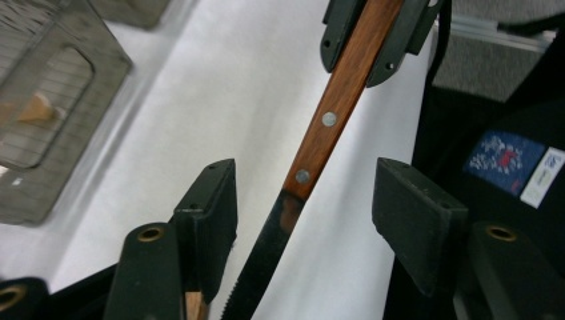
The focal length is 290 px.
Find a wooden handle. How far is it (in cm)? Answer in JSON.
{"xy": [348, 80], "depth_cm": 9.8}
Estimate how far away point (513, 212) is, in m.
0.22
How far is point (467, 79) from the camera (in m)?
0.99
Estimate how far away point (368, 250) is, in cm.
19.5
